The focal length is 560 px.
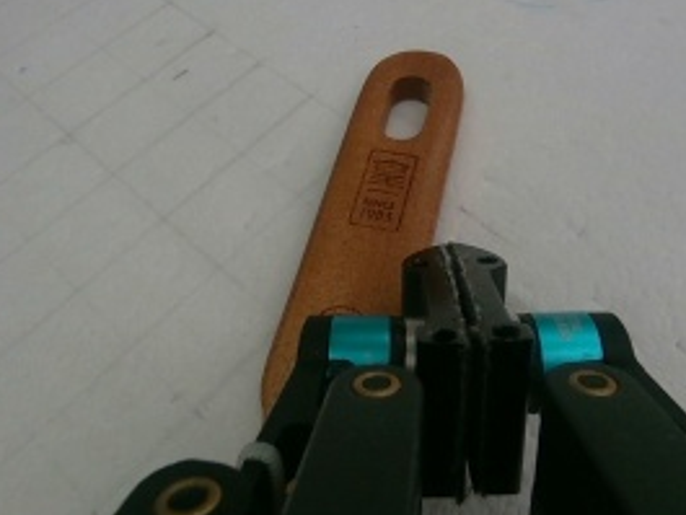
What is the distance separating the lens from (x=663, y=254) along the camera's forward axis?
113 millimetres

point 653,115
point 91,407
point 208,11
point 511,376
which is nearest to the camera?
point 511,376

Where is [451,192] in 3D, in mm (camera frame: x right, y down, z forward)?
(25, -15, 126)

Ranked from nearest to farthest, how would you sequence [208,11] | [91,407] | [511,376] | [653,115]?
[511,376]
[91,407]
[653,115]
[208,11]

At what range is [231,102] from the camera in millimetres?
146

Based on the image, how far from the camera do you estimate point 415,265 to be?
0.316ft

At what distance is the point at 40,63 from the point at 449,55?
11.0cm

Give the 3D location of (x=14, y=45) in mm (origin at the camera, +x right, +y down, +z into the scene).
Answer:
(-90, -59, 164)

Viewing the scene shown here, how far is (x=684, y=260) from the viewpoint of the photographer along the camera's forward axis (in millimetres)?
112

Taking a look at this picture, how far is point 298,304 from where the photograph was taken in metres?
0.109

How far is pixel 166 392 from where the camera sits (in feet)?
0.362

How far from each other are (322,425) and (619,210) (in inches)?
3.56

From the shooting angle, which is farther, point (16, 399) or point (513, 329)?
point (16, 399)

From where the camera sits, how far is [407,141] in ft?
0.422

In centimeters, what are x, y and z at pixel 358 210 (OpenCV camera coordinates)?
(0.4, -1.0, 11.9)

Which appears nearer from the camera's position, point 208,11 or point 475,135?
point 475,135

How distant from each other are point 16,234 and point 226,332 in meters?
0.057

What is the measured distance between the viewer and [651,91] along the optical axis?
5.29 inches

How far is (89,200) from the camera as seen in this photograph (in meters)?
0.135

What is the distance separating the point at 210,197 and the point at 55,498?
6.7 cm

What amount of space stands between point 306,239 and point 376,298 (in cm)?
3.1
